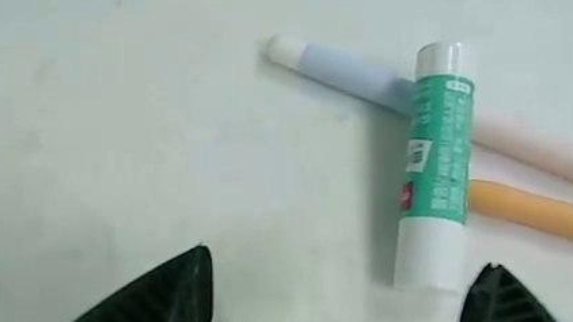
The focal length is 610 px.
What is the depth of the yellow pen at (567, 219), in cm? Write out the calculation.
Actual size ≈ 1.2 cm
Edges: (563, 237), (572, 204)
Size in pixels = sqrt((572 - 563)^2 + (237 - 204)^2) = 34 px
Distance from the camera = focal length * actual size / size in pixels = 610 * 1.2 / 34 = 21.5 cm
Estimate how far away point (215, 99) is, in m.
0.239
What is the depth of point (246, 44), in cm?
25.2
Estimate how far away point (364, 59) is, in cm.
24.7
